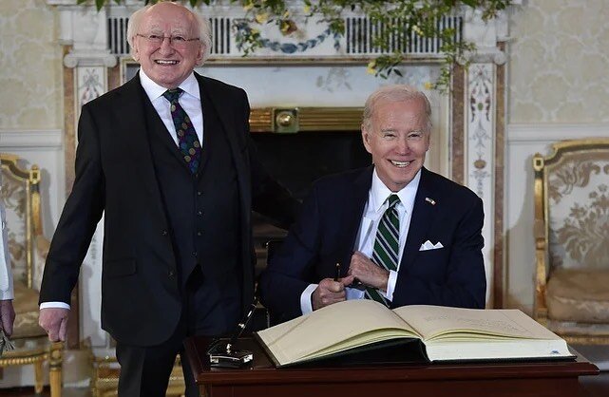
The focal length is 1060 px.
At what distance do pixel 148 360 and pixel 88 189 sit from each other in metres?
0.44

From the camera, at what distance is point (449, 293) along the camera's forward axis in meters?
2.50

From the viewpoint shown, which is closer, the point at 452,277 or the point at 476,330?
the point at 476,330

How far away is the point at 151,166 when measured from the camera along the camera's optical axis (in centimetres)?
256

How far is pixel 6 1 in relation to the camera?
468 centimetres

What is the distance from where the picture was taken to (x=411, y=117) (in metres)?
2.54

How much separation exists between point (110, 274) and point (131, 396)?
31cm

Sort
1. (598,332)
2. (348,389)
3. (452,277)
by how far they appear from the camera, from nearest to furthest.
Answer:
(348,389)
(452,277)
(598,332)

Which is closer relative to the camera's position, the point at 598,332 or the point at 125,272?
the point at 125,272

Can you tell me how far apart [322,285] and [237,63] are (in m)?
2.44

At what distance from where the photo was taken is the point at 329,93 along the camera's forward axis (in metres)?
4.98

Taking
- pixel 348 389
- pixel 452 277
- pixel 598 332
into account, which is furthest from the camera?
pixel 598 332

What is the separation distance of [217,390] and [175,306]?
65 centimetres

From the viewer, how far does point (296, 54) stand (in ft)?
15.6

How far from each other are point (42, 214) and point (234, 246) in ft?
7.48

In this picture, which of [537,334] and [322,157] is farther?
[322,157]

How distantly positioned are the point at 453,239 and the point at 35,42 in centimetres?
274

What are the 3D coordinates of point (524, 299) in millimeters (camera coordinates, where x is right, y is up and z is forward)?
(1029, -472, 4949)

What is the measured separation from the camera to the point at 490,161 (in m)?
4.83

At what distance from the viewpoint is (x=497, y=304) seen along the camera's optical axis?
4.90 m

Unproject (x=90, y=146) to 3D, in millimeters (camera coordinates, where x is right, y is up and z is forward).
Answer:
(-521, 126, 2582)

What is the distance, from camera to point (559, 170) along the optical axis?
15.9ft

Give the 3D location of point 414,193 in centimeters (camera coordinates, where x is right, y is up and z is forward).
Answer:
(28, 1, 265)
